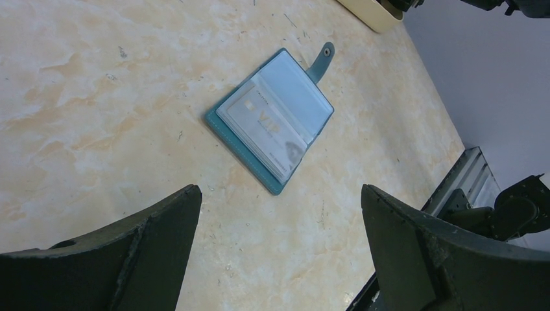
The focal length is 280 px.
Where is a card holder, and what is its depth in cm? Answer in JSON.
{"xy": [289, 96], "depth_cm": 31.7}
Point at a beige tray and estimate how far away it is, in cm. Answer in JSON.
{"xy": [379, 15], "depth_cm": 47.1}
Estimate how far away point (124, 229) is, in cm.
8.6
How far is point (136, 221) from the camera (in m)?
0.09
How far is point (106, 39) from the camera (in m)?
0.22
